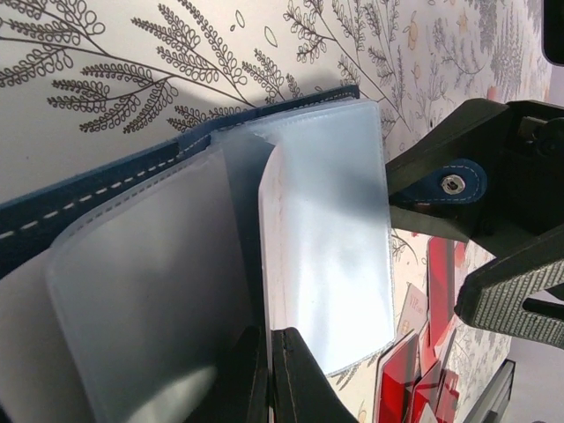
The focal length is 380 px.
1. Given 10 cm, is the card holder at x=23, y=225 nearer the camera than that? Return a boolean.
true
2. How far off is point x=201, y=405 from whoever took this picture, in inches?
2.2
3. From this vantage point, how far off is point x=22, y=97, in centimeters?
6.5
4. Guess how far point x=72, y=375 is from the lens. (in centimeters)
7.7
